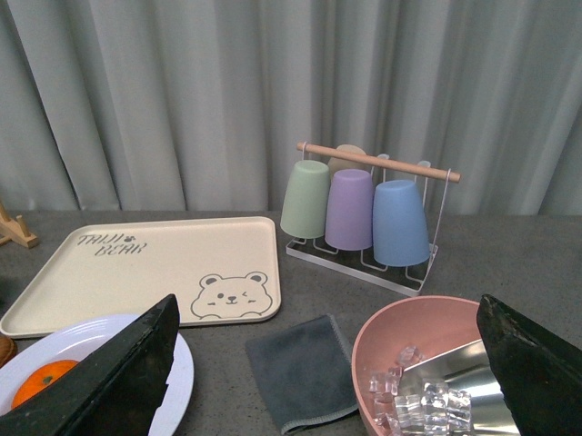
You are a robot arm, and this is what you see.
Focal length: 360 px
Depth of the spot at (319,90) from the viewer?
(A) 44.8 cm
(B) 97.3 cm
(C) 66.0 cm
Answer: C
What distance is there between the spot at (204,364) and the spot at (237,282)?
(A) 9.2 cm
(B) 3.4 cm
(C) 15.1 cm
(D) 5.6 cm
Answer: C
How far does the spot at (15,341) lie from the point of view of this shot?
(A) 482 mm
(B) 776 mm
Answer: A
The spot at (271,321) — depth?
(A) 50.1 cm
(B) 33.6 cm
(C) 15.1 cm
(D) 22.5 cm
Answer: A
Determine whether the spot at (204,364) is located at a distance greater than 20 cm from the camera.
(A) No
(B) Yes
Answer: B
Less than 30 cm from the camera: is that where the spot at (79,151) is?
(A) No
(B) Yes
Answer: A
